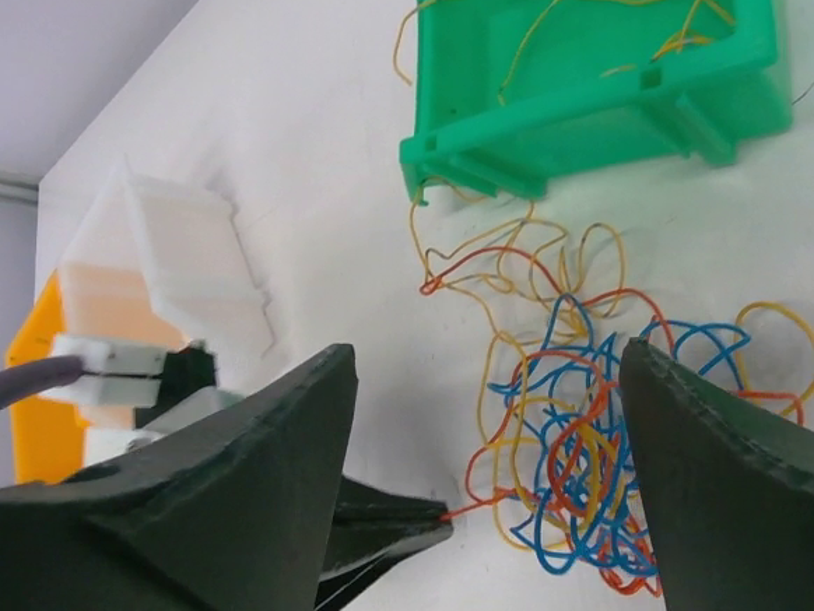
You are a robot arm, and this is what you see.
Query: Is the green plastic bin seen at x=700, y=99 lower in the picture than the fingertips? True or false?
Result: False
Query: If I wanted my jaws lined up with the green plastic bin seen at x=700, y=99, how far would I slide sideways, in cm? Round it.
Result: right 7
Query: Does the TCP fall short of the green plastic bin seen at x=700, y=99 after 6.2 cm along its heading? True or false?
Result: True
